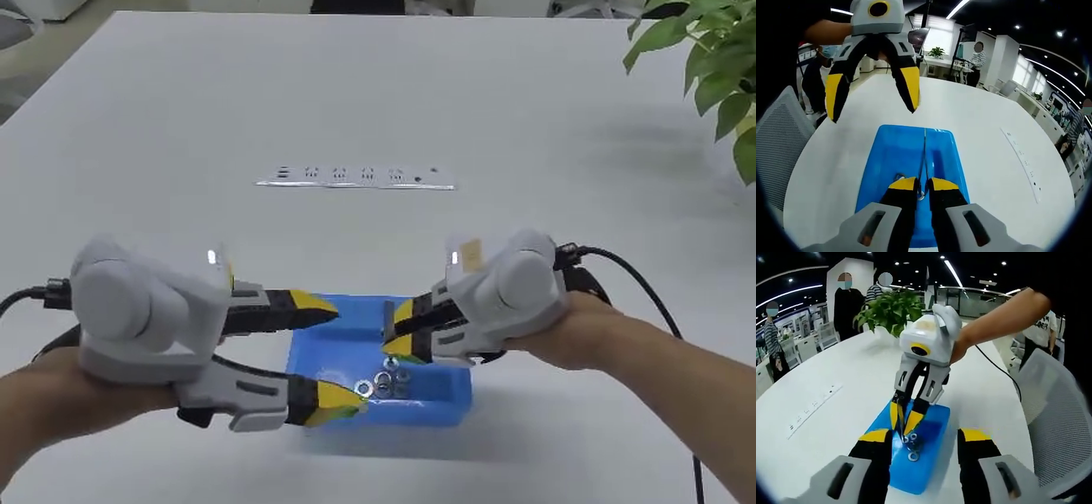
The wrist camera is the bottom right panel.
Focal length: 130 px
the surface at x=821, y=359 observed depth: 59.5 cm
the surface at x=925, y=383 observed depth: 20.0 cm
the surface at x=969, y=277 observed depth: 373.8 cm
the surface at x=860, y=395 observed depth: 34.0 cm
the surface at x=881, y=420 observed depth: 21.7 cm
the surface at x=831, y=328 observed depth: 205.2 cm
